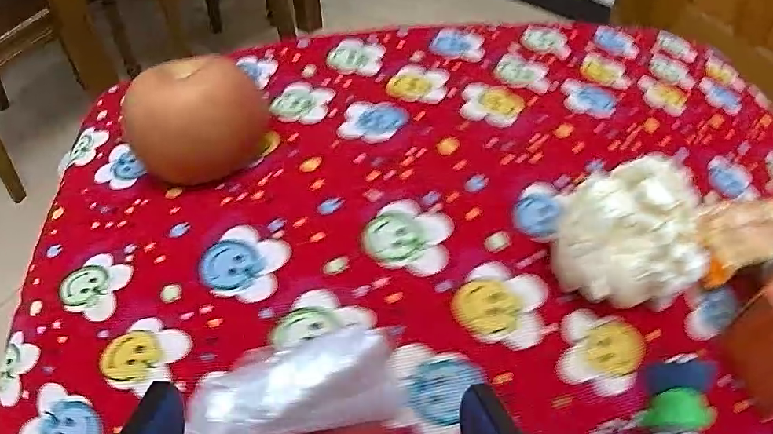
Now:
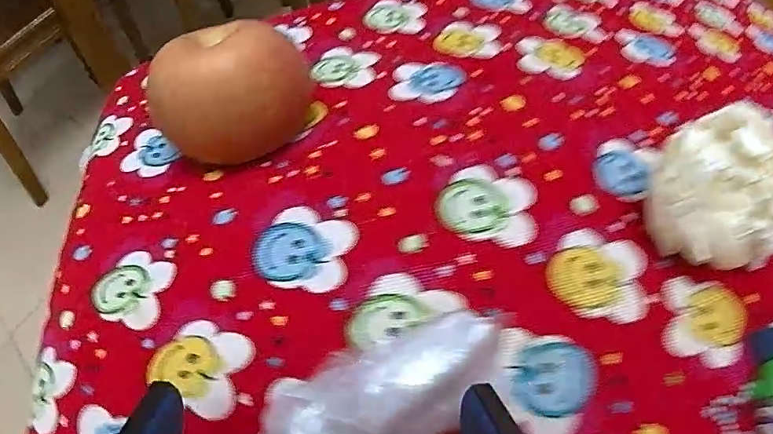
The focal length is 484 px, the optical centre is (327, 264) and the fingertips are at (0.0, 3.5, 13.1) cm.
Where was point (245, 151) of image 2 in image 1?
[202, 174]
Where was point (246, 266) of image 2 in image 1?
[192, 275]
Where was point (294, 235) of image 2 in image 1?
[236, 251]
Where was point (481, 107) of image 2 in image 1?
[418, 148]
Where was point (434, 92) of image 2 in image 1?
[377, 131]
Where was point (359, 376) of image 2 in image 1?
[267, 369]
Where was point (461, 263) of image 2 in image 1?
[376, 286]
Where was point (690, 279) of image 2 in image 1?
[591, 314]
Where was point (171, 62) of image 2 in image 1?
[145, 89]
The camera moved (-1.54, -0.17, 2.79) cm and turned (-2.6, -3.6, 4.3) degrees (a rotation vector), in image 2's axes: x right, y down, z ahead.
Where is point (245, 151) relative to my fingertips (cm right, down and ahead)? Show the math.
Match in image 1: (202, 174)
Lens distortion: too large to triangulate
Depth ≈ 20.9 cm
Right of the camera = (x − centre x) × depth ÷ focal length = (245 − 327) × 20.9 ÷ 484 = -3.5 cm
Down from the camera = (y − centre y) × depth ÷ focal length = (151 − 264) × 20.9 ÷ 484 = -4.9 cm
From the fingertips = (right, down, depth) − fingertips = (-3.5, -4.9, 20.9) − (0.0, 3.5, 13.1) = (-3.5, -8.4, 7.8) cm
Would closing now pinch that exact spot? no
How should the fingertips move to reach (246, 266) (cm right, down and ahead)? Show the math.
Match in image 1: (192, 275)
Lens distortion: too large to triangulate
Depth ≈ 18.6 cm
Right of the camera = (x − centre x) × depth ÷ focal length = (246 − 327) × 18.6 ÷ 484 = -3.1 cm
Down from the camera = (y − centre y) × depth ÷ focal length = (266 − 264) × 18.6 ÷ 484 = 0.1 cm
From the fingertips = (right, down, depth) − fingertips = (-3.1, 0.1, 18.6) − (0.0, 3.5, 13.1) = (-3.1, -3.4, 5.5) cm
Would closing now pinch that exact spot? no
